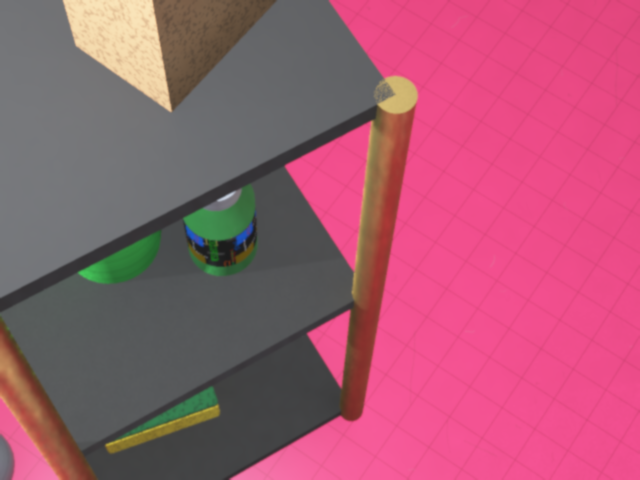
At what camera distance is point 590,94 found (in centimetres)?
116.7

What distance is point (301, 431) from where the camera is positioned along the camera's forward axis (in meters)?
1.018

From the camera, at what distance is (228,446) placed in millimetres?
1012

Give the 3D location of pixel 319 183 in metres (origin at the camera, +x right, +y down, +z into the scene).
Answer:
(0.000, -0.050, 1.125)

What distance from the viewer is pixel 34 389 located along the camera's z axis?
0.620m

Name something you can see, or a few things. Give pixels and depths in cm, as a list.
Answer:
- bottle [224,233]: 74.9 cm

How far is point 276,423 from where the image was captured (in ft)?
3.348

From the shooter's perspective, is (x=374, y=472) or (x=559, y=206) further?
(x=559, y=206)

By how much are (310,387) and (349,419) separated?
41 mm

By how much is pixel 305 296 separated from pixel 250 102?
246 millimetres

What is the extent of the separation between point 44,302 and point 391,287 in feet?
1.216

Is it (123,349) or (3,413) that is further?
(3,413)

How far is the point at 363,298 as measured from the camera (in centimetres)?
78.9

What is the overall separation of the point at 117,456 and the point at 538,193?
0.430 m

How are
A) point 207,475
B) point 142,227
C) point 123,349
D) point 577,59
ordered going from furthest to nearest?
point 577,59 > point 207,475 > point 123,349 > point 142,227

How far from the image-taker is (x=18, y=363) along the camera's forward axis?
0.584 metres

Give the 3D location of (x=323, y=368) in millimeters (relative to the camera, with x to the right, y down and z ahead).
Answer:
(3, 105, 1040)

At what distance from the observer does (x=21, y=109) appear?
57.5cm
